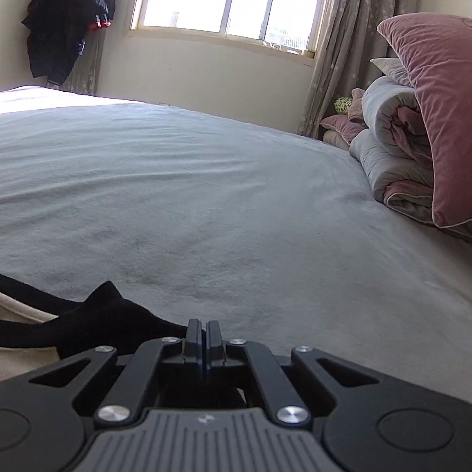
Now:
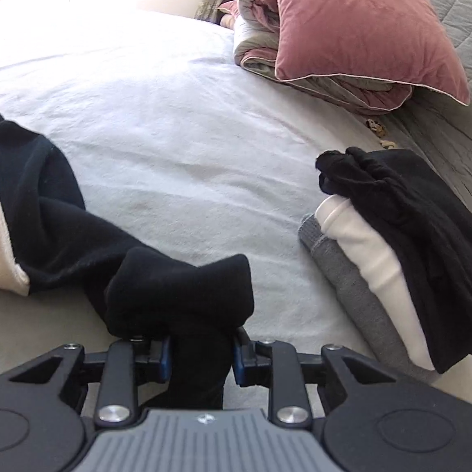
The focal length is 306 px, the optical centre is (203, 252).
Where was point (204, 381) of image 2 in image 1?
moved
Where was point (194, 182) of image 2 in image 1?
hidden
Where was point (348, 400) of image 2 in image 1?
on the gripper
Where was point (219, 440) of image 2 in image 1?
on the gripper
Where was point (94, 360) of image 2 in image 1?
on the gripper
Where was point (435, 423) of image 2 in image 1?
on the gripper
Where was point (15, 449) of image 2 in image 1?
on the gripper
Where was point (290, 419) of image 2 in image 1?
on the gripper
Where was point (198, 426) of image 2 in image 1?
on the gripper
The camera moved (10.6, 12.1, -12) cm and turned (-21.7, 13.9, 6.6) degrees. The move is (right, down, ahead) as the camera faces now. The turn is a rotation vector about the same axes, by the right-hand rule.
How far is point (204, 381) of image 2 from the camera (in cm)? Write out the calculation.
Same point in image 1: it moved, so can't triangulate
Depth by eye: about 12.6 cm
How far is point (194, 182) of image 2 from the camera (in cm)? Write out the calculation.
Same point in image 1: hidden, so can't triangulate
Depth by eye: about 28.0 cm
